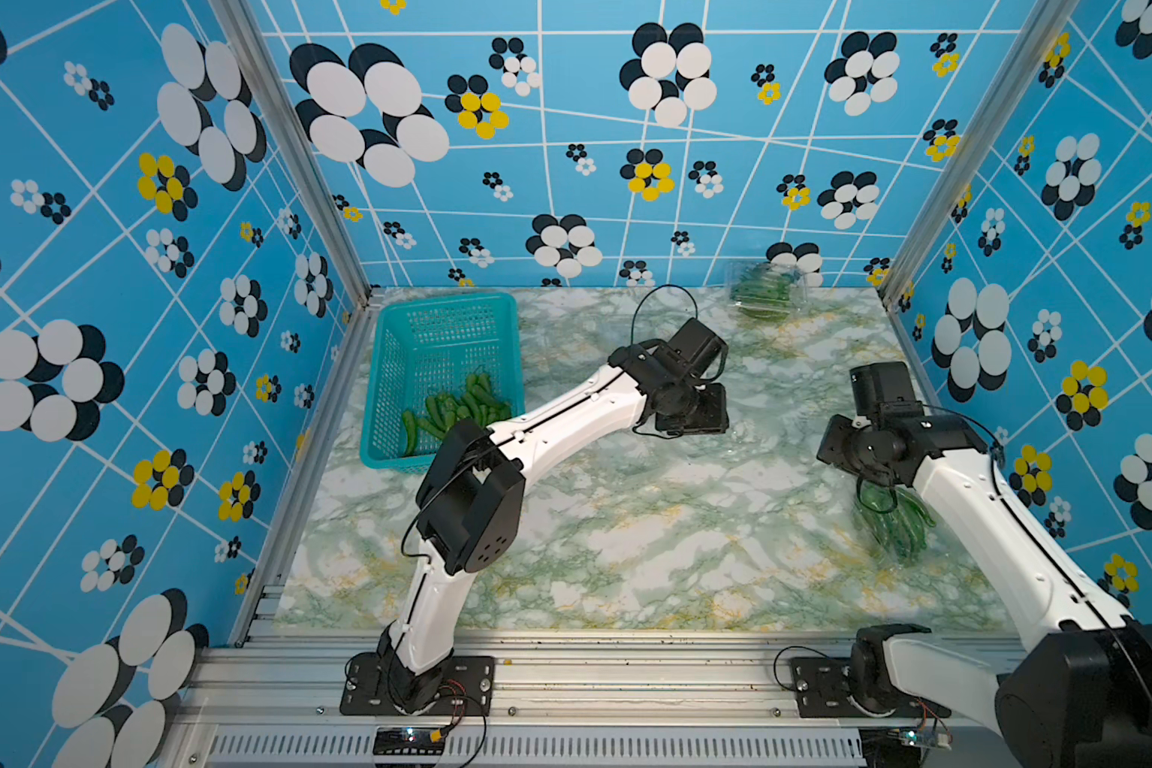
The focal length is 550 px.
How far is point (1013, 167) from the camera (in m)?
0.91
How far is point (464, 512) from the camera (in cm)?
52.7
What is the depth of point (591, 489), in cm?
93.9
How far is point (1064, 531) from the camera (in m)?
0.81
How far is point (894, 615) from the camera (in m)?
0.81
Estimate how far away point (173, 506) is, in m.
0.72
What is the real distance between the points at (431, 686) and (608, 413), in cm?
40.2
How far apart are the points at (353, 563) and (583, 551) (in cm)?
35.7
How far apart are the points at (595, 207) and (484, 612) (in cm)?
74.5
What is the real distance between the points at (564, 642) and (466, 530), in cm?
41.1
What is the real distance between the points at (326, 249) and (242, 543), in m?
0.57
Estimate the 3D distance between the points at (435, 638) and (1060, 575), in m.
0.60
